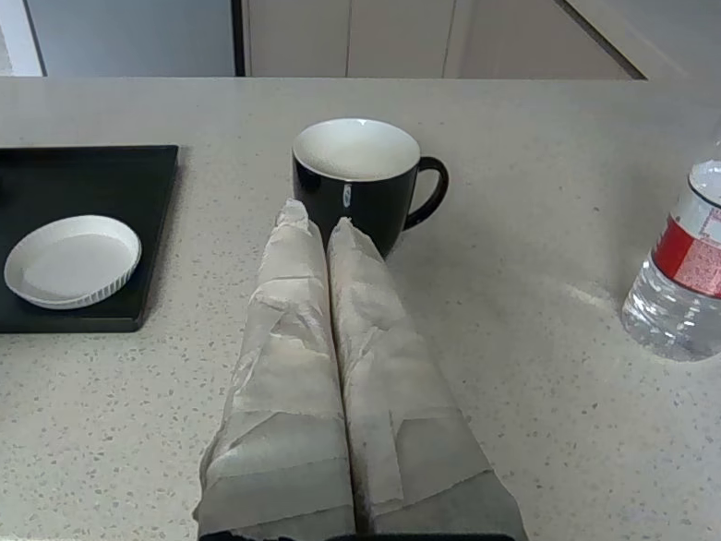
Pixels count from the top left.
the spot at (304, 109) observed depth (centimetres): 66.6
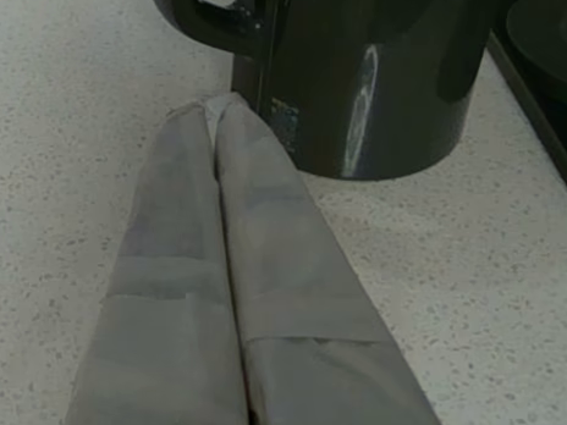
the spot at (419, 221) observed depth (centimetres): 44.3
